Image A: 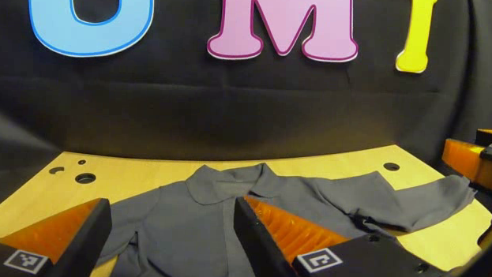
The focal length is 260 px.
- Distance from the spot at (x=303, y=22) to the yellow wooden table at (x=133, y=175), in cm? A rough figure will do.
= 56
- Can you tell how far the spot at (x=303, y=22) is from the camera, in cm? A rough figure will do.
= 48
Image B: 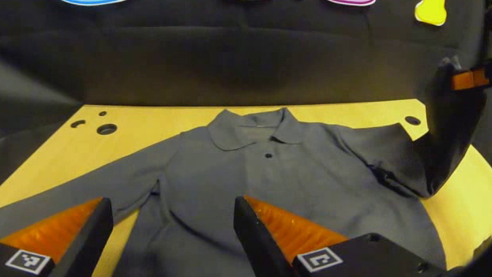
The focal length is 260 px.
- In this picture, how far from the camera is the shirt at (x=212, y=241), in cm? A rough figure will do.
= 31
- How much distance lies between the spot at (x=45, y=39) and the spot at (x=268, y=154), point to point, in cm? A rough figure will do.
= 61
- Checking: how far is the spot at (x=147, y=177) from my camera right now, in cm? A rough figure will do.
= 42
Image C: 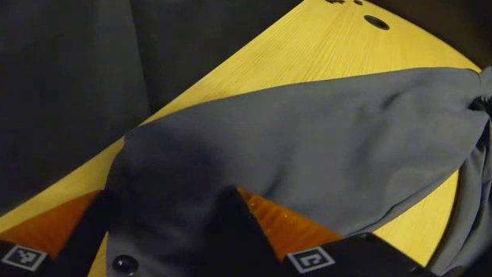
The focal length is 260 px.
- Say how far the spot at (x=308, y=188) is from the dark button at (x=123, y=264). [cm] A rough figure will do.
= 13
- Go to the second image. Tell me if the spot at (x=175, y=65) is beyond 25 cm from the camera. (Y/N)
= Y
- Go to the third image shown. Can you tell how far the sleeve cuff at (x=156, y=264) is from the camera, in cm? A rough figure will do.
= 13
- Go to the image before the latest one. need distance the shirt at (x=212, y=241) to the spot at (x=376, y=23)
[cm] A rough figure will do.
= 63
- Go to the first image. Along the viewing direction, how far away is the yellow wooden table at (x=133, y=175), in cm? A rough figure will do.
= 57
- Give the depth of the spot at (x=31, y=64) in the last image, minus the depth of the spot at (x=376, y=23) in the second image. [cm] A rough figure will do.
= -22
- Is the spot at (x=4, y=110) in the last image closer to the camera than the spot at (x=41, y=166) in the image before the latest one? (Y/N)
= Y
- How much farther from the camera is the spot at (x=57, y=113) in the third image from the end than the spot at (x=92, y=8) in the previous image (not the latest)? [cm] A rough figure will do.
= 11
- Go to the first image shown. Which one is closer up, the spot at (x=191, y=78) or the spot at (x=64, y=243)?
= spot at (x=64, y=243)
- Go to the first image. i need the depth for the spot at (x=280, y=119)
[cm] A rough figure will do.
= 63
